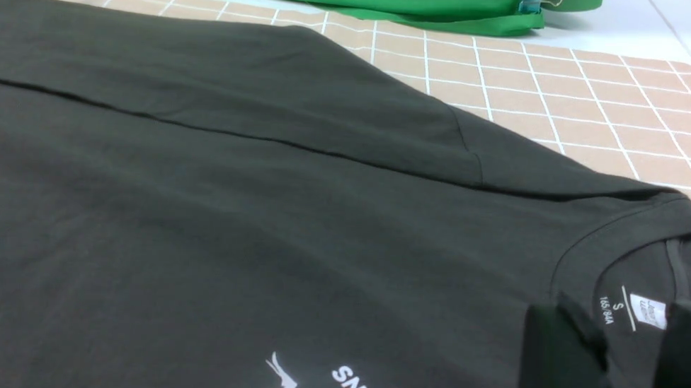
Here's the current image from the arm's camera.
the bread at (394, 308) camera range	can't see any bread
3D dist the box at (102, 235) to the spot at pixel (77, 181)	box not visible
estimated 3D distance, the spot at pixel (81, 129) to the spot at pixel (531, 190)	285 mm
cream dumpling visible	no
